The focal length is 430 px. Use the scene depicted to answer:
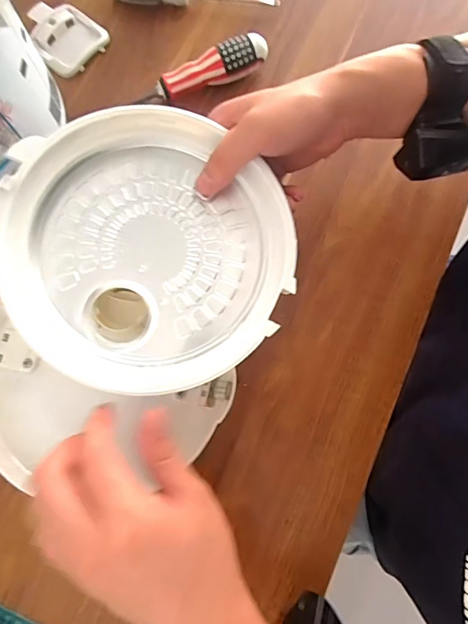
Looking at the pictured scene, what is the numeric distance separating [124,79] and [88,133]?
0.703 ft

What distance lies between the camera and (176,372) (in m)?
0.30

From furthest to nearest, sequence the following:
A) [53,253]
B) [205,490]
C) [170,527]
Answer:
[53,253] → [205,490] → [170,527]

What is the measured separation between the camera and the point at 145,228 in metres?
0.33

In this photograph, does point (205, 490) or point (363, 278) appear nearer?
point (205, 490)

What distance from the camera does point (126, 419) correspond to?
0.27m

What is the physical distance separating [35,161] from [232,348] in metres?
0.19

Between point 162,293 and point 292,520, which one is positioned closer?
point 162,293

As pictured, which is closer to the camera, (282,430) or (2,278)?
(2,278)

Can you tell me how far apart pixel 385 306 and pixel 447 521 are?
0.20 metres

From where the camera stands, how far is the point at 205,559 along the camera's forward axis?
0.23 m

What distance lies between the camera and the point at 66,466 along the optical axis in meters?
0.25

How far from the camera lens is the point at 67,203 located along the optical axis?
1.067 ft

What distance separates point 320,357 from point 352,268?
0.09m

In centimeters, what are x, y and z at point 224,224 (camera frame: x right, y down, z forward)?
(-0.8, -6.8, 33.6)

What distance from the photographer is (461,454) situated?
0.817ft

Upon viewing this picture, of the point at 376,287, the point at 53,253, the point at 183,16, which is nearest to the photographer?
the point at 53,253

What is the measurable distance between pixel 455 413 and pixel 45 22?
1.806 feet

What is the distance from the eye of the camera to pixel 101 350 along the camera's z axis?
12.11 inches

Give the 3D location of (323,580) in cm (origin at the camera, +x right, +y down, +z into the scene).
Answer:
(7.5, 22.4, 36.1)

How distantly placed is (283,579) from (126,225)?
31.5 cm

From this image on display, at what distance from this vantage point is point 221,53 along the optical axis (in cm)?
43.6

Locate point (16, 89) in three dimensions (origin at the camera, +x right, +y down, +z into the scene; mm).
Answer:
(-167, -171, 332)
